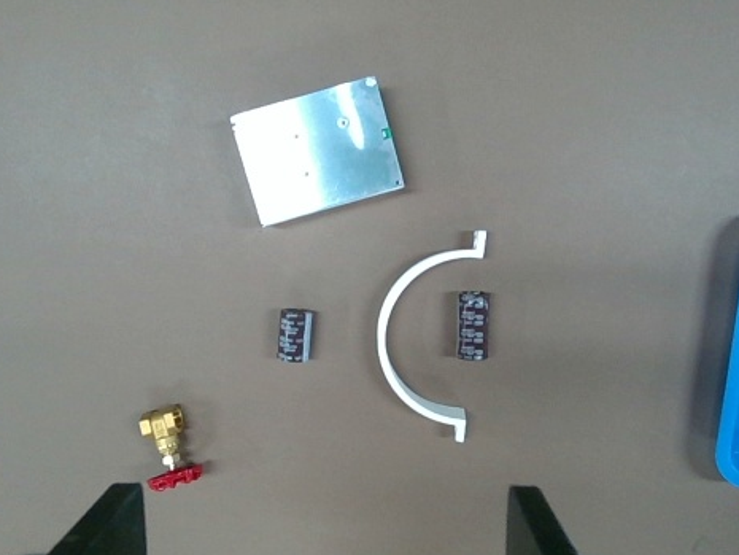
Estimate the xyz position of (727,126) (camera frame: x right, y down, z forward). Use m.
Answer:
(0.333, -0.141, 0.574)

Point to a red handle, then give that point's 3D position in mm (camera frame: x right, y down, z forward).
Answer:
(177, 477), at (-181, 188, 573)

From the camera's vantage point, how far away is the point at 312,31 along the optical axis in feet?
1.837

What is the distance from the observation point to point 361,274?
586mm

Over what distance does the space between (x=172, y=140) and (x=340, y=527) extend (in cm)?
41.0

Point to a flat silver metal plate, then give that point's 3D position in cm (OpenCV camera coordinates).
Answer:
[320, 151], at (-4.3, -10.8, 53.4)

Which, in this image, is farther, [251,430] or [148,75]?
[251,430]

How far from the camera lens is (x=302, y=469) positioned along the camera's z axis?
607 millimetres

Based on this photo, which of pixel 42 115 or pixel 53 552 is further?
pixel 42 115

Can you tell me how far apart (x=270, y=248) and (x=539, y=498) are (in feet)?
1.534

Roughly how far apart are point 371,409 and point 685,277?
0.328 m

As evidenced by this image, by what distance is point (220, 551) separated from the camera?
0.615 meters

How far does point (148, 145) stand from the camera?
1.867ft

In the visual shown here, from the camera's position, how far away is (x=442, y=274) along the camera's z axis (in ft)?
1.925

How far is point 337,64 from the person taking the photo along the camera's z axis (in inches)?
22.18

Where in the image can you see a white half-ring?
(383, 329)

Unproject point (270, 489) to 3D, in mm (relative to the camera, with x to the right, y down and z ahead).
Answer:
(-98, 211, 609)

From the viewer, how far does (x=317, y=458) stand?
606 millimetres

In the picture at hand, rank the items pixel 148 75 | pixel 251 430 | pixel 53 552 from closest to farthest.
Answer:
pixel 53 552
pixel 148 75
pixel 251 430

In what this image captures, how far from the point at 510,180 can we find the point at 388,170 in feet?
0.402
